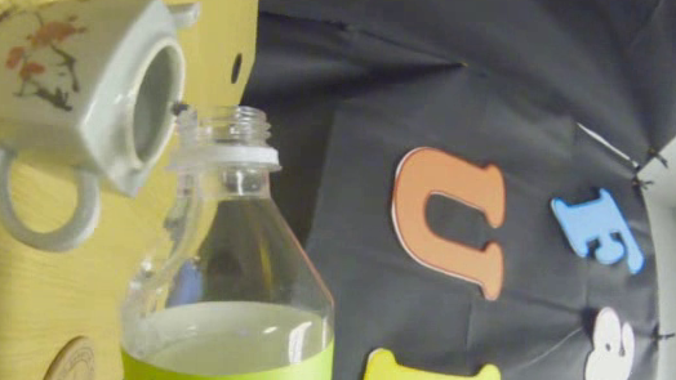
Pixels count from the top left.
Question: How far does the spot at (379, 74) lie from the point of view of this shot in cm?
Answer: 93.7 cm.

Question: Is the spot at (493, 220) farther from the camera than the spot at (559, 179)?
Answer: No

Question: Please tell me the depth of the spot at (188, 260) as seen from the camera. (in cm)
Answer: That's 9.2 cm.

